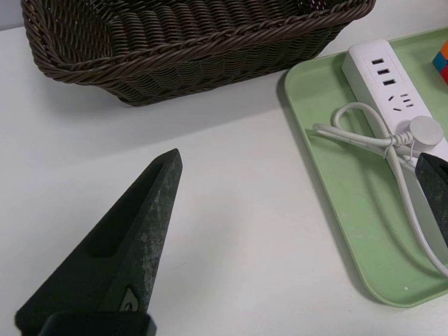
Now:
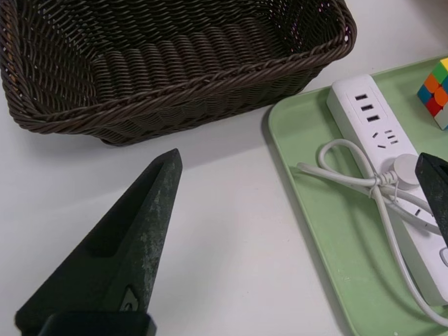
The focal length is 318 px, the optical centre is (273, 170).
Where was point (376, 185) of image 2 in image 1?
[391, 145]
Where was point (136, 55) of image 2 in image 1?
[152, 17]
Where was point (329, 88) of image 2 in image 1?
[346, 53]
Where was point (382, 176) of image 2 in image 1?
[398, 136]
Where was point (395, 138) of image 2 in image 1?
[411, 102]
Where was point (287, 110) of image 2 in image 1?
[302, 74]
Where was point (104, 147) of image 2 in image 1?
[122, 107]
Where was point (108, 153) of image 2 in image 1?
[126, 113]
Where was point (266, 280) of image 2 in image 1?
[281, 236]
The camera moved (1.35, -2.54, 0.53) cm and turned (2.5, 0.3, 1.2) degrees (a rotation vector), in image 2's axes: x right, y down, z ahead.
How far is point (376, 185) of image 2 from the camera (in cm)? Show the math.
In image 1: (391, 145)
Lens distortion: small
Without the rotation = (391, 145) rotated by (-2.5, -0.3, -1.2) degrees = (388, 157)
Parallax in y = 157 - 185 = -28 px
Pixels from centre = 157 - 170 = -13 px
Depth = (focal length × move down - pixels from centre × move ahead) / parallax = (318 × (-2.54) - (-13) × 0.53) / (-28) = (-807.72 - (-6.89)) / (-28) = -800.83 / (-28) = 28.6 cm
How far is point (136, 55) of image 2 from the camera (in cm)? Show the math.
In image 1: (152, 17)
Lens distortion: small
Without the rotation = (152, 17) rotated by (-2.5, -0.3, -1.2) degrees = (149, 36)
Parallax in y = 36 - 55 = -19 px
Pixels from centre = 36 - 170 = -134 px
Depth = (focal length × move down - pixels from centre × move ahead) / parallax = (318 × (-2.54) - (-134) × 0.53) / (-19) = (-807.72 - (-71.02)) / (-19) = -736.7 / (-19) = 38.8 cm
